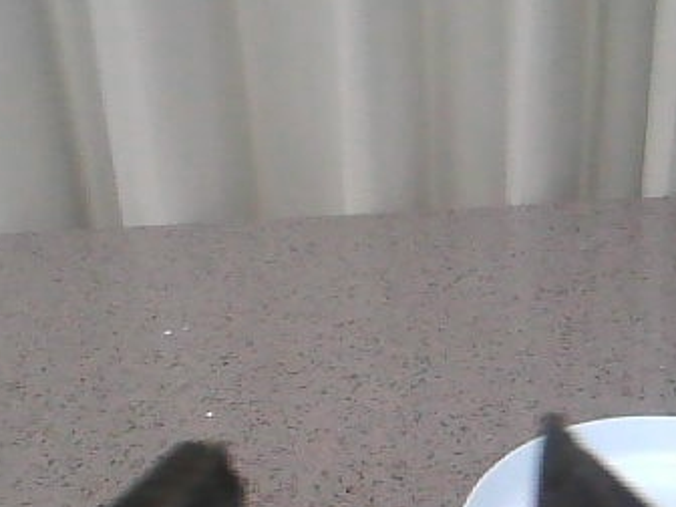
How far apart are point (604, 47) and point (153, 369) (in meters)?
0.419

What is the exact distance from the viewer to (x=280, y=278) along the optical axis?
682 mm

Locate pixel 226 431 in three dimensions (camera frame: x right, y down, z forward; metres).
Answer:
(-0.058, 0.093, 0.513)

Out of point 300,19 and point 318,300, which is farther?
point 300,19

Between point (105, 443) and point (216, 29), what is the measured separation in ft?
1.153

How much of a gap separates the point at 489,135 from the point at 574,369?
0.277 meters

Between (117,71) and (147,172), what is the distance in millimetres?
78

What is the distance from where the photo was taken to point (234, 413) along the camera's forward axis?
20.81 inches

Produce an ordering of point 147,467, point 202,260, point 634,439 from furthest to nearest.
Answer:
1. point 202,260
2. point 147,467
3. point 634,439

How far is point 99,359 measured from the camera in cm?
59.7

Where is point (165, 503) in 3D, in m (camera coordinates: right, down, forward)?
(-0.017, 0.025, 0.099)

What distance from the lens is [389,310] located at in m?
0.625

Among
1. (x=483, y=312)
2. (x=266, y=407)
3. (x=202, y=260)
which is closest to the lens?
(x=266, y=407)

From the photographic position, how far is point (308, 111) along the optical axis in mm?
762

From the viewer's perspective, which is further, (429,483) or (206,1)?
(206,1)

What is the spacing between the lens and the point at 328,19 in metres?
0.728

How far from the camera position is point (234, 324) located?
624 millimetres

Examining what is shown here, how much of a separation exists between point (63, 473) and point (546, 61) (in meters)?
0.456

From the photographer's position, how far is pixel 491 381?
0.537 m

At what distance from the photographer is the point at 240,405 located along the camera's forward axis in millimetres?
536

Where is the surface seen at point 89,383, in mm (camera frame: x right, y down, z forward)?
(-142, 75, 573)

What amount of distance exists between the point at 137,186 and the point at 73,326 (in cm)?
17.1

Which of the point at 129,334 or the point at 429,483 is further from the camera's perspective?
the point at 129,334
